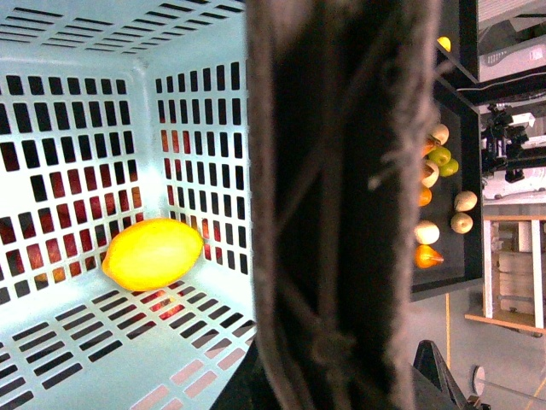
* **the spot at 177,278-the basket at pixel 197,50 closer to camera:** The basket at pixel 197,50
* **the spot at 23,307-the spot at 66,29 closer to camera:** The spot at 66,29
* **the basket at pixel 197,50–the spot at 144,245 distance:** 16.6 cm
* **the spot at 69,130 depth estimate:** 26.9 cm
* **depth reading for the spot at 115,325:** 27.6 cm
